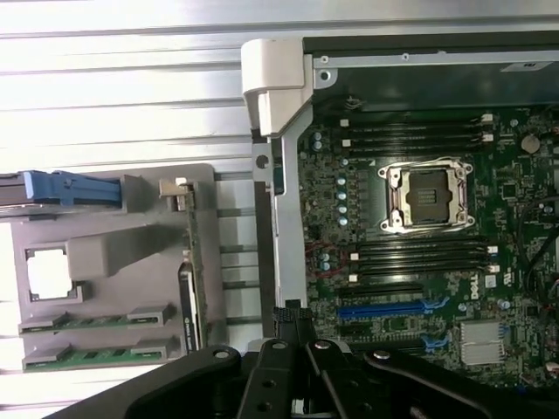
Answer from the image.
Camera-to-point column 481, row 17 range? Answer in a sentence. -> From the lens, point column 481, row 17 is about 370mm away.
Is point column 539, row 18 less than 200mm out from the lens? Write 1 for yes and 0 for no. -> 0
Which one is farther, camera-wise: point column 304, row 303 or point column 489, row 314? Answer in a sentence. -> Depth comparison of point column 304, row 303 and point column 489, row 314: the farther is point column 489, row 314.
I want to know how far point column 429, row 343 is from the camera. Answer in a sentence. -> The range from the camera to point column 429, row 343 is 357mm.
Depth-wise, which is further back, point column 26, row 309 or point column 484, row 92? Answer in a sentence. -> Of the pair point column 26, row 309 and point column 484, row 92, the one farther out is point column 26, row 309.
